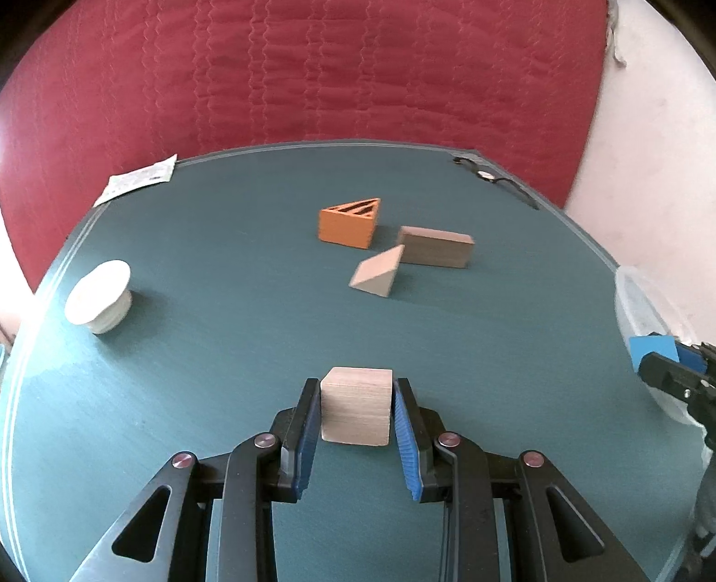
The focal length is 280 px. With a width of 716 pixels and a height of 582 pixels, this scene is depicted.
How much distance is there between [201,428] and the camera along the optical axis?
11.6 cm

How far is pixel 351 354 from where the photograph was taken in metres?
0.159

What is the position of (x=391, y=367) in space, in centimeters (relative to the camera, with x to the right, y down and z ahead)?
(1.9, 4.3, 15.6)

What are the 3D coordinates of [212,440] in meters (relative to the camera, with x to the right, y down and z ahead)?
(-0.072, 0.072, 0.112)

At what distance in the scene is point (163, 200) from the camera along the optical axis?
288 millimetres

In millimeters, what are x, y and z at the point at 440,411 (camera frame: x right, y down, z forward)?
(44, 64, 137)

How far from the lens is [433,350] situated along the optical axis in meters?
0.166

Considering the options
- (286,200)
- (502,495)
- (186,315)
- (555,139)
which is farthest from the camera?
(555,139)

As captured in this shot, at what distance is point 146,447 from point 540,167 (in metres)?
0.960

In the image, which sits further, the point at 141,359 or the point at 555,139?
the point at 555,139

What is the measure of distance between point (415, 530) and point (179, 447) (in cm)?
12.0

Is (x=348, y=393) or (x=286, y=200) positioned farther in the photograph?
(x=286, y=200)

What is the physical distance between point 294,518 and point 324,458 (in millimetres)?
33

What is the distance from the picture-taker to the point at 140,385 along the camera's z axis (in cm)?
12.5

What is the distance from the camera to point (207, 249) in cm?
21.8

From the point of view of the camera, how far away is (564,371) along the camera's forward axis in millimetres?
161

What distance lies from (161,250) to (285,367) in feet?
0.582

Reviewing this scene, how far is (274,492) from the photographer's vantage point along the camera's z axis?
0.200 ft

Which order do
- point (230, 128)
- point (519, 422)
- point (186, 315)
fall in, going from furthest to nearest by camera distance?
point (230, 128) > point (186, 315) > point (519, 422)

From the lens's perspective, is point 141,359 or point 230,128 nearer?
point 141,359

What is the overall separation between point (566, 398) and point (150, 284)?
320 mm

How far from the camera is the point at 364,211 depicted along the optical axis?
8.87 inches

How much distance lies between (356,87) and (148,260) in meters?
0.460
